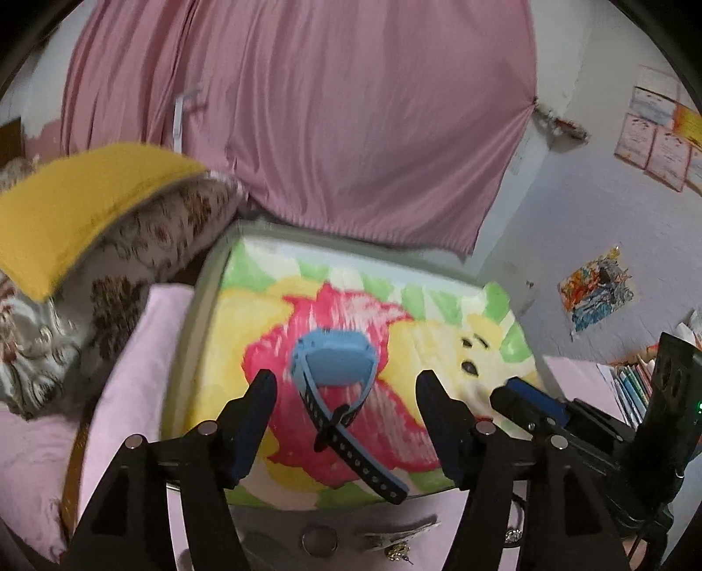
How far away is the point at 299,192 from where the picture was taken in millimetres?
1152

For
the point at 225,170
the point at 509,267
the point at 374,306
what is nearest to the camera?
the point at 374,306

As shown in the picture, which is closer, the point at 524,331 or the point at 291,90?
the point at 291,90

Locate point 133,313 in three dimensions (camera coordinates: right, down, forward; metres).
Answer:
(-0.379, 0.014, 0.370)

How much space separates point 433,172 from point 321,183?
0.513m

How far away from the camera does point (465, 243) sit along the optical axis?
1.337m

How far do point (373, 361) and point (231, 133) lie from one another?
120.8cm

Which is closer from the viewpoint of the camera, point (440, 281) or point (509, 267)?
point (440, 281)

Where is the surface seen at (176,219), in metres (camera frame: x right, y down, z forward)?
(-0.392, -0.199, 0.511)

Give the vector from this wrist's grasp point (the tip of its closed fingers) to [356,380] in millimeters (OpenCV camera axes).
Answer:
(7, 15, 45)

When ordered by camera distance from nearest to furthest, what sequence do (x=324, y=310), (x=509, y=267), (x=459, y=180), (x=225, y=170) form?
(x=324, y=310) → (x=225, y=170) → (x=459, y=180) → (x=509, y=267)

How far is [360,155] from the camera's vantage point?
1030mm

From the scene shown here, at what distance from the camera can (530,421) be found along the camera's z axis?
0.124 meters

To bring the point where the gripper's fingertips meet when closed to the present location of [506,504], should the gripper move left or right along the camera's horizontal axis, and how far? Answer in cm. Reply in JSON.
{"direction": "right", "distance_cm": 3.6}

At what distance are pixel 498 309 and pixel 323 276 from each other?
0.241 m

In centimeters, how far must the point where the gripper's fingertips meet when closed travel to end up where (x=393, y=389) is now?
8.5

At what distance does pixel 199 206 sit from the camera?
62.3cm

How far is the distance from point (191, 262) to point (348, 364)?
0.598m

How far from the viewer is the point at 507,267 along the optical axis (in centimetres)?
128.2

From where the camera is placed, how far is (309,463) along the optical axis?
0.131m

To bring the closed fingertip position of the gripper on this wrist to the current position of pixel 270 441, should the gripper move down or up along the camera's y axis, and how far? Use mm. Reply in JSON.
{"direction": "down", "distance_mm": 44}

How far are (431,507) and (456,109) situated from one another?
50.41 inches

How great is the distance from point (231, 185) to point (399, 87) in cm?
77.1

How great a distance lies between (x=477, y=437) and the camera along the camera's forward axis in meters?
0.065

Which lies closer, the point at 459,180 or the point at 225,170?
the point at 225,170

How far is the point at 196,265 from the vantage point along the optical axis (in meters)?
0.633

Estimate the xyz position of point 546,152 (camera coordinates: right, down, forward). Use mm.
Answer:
(1084, -829, 981)
